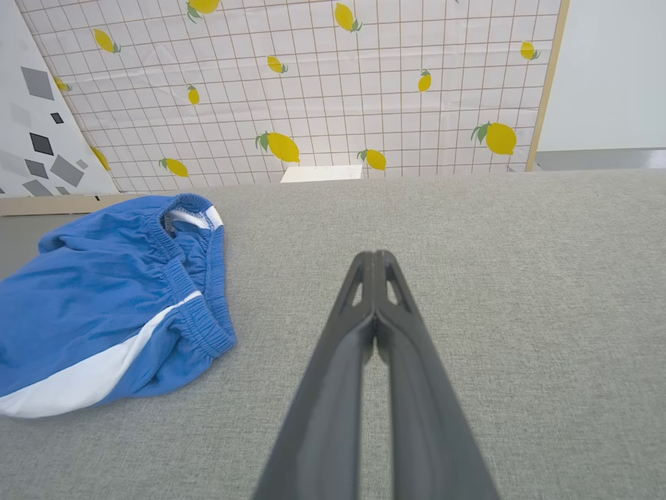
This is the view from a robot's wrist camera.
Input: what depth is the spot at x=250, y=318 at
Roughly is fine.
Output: ~28 cm
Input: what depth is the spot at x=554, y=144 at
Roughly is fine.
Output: ~99 cm
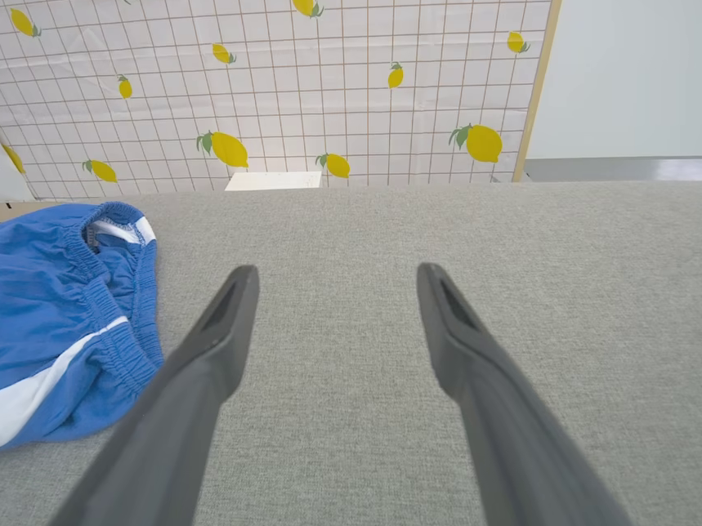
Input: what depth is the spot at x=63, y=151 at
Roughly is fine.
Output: ~93 cm
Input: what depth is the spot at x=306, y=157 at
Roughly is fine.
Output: ~94 cm
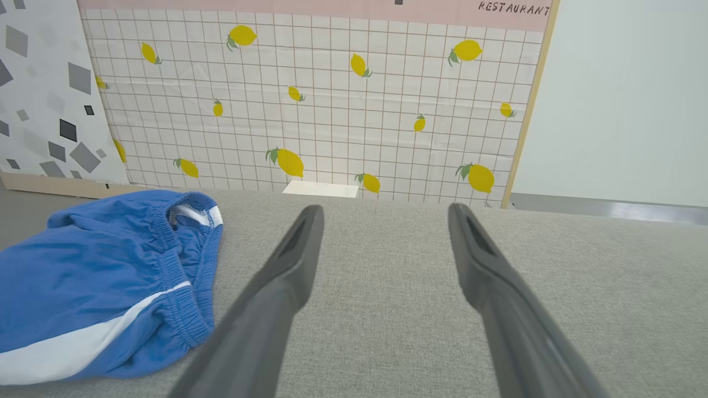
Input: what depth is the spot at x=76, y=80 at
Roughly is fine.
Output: ~96 cm
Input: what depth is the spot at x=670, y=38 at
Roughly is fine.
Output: ~82 cm
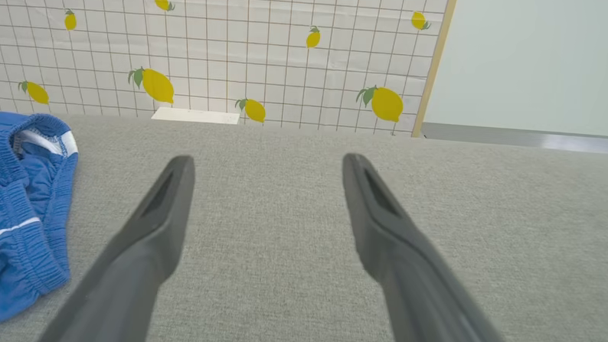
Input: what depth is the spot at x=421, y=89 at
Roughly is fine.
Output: ~96 cm
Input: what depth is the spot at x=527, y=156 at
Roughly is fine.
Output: ~47 cm
